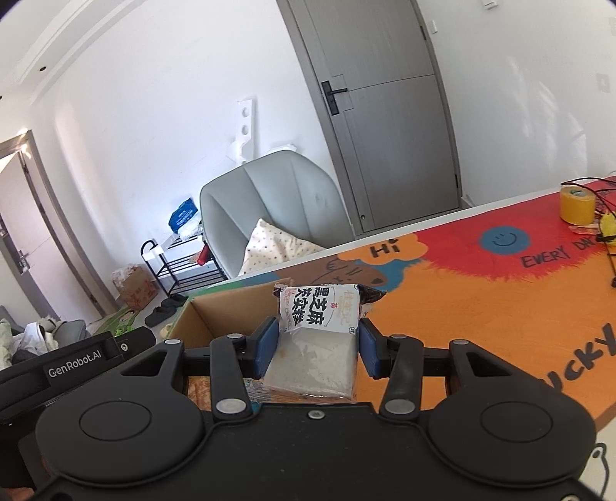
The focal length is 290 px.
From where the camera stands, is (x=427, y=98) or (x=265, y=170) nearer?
(x=265, y=170)

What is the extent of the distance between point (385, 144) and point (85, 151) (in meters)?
2.36

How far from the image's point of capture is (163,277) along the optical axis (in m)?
2.20

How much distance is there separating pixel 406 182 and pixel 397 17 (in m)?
1.14

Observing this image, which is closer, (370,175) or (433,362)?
(433,362)

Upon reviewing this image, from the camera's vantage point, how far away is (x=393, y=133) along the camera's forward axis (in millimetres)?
1676

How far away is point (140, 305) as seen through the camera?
6.892 feet

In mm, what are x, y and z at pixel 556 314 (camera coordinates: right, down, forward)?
(286, 72, 249)

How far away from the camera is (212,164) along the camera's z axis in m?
1.80

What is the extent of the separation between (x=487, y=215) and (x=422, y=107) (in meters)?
1.45

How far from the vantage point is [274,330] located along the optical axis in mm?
121

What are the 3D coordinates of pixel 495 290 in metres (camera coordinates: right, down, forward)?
(0.235, 0.048, 0.324)

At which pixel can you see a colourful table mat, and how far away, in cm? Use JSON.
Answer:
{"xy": [481, 308], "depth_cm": 31.0}

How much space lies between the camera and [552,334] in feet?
0.76

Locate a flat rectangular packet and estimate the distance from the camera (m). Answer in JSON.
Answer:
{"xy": [319, 339], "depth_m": 0.121}

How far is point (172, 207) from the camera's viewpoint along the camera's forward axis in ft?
6.42

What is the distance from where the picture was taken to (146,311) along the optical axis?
205.8 centimetres

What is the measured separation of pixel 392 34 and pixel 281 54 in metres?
0.70

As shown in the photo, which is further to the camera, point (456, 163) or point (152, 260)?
point (152, 260)
